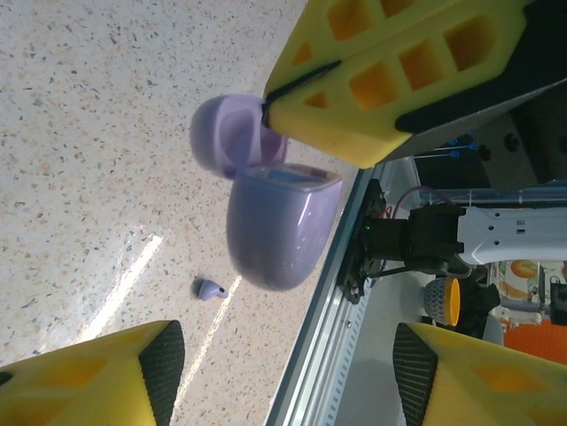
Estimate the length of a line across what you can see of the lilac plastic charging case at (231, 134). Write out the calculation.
Real size ≈ 2.1 cm
Edges: (191, 147), (263, 125)
Size in the image = sqrt((263 - 191)^2 + (147 - 125)^2) = 75 px
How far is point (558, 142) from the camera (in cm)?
10.5
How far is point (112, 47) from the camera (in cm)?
20.8
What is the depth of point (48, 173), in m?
0.18
